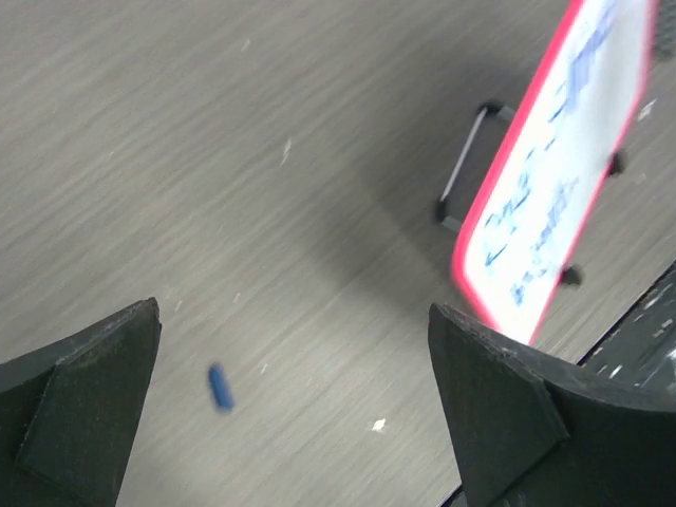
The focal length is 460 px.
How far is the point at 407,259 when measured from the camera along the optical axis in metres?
0.483

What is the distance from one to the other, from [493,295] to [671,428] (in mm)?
281

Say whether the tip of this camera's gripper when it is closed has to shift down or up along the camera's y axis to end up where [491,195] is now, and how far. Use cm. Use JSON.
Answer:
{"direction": "up", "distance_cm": 5.1}

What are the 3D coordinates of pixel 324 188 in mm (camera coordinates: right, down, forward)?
(-14, -67, 474)

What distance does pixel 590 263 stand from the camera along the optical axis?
1.742ft

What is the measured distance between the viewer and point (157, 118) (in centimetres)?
44.3

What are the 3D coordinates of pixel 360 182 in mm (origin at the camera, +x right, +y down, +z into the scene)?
(23, -75, 484)

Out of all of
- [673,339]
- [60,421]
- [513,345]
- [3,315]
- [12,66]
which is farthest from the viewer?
[673,339]

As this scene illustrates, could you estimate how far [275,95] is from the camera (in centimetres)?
47.5

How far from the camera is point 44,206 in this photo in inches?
16.03

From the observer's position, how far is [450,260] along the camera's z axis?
0.494 metres

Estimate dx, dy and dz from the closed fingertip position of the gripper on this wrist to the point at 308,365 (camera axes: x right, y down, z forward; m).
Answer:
(-0.014, 0.091, 0.296)

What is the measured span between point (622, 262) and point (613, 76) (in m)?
0.226

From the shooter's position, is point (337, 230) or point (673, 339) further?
point (673, 339)

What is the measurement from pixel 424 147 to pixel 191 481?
1.340ft

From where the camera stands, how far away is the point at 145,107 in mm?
442

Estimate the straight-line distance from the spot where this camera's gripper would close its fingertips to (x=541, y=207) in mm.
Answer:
271

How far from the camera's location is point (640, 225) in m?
0.553

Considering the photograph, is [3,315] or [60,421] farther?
[3,315]

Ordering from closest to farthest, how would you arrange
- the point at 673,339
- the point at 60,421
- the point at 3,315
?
the point at 60,421
the point at 3,315
the point at 673,339

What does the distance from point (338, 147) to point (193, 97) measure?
0.157 meters

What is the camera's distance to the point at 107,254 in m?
0.415

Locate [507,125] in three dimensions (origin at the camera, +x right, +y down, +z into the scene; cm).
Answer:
(19.1, -14.5, 53.3)

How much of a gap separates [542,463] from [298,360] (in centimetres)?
37.4

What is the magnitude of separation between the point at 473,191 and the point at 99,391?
0.471 metres

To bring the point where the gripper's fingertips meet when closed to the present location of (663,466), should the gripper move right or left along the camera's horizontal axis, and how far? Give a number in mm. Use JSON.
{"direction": "right", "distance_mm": 54}

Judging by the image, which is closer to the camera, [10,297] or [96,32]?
[10,297]
